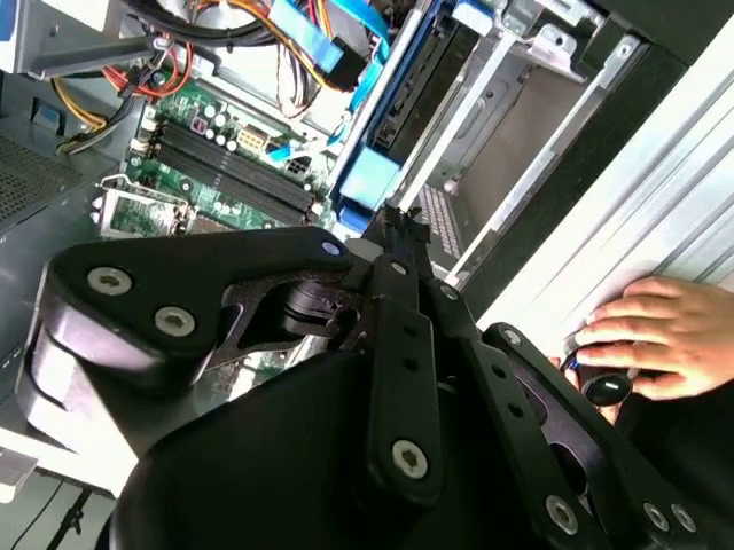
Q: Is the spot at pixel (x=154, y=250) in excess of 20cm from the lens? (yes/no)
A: no
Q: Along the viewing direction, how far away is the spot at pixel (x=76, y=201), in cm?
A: 33.5
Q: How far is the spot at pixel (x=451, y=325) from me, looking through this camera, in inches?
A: 4.5
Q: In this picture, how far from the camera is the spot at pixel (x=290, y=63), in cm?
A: 30.6
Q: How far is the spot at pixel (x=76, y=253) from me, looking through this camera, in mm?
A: 72
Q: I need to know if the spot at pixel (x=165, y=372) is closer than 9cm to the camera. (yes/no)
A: yes
